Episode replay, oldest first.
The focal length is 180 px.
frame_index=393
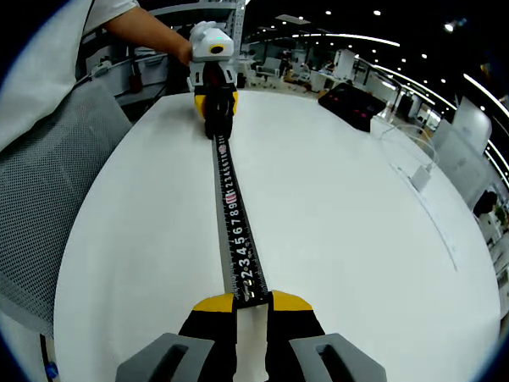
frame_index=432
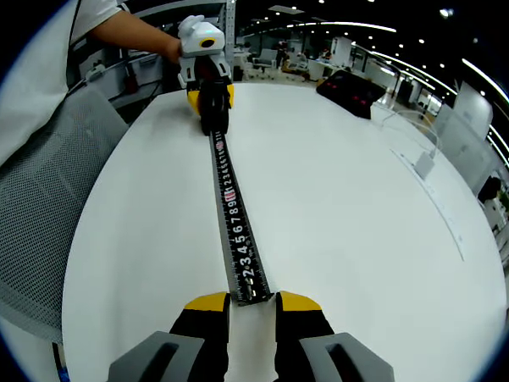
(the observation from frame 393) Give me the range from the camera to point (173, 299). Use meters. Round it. 0.11 meters.
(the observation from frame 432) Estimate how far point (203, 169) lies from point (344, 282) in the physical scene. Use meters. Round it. 0.20 meters.
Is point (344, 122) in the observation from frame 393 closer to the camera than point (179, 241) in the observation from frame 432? No.
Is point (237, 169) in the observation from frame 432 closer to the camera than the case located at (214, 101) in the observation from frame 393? Yes.
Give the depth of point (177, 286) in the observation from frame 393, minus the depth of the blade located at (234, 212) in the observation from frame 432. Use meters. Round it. -0.05 meters.
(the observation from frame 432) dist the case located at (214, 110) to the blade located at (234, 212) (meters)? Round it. 0.17 meters.
